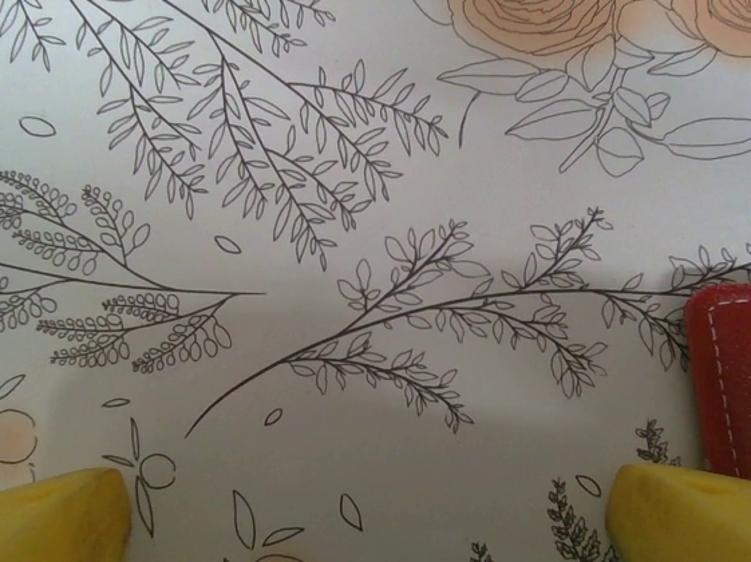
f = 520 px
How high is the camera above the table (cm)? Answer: 9.8 cm
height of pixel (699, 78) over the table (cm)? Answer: 0.0 cm
